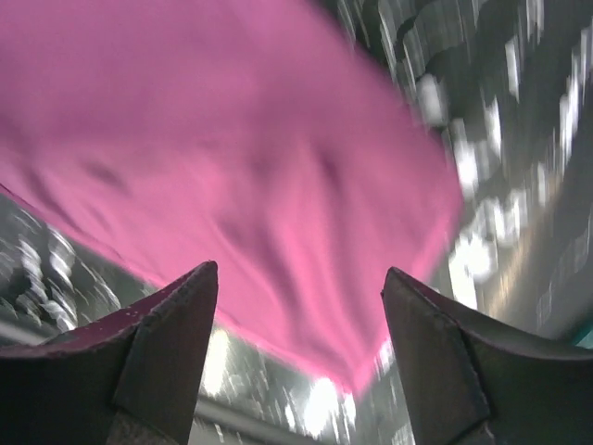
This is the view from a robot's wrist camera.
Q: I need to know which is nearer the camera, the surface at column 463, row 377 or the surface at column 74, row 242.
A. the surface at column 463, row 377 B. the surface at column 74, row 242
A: A.
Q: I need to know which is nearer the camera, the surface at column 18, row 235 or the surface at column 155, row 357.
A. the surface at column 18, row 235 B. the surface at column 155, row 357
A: B.
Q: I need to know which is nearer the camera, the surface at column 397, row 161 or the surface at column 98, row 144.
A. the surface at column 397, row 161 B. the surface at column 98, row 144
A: A.
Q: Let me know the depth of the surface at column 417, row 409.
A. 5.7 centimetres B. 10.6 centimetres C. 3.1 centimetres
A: B.
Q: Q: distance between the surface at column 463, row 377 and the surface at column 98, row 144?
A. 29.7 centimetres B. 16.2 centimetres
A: A.
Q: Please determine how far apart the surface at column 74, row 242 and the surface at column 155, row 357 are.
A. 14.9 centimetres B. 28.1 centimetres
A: B.
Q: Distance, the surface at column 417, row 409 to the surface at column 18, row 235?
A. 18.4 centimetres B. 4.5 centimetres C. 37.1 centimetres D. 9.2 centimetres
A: C.
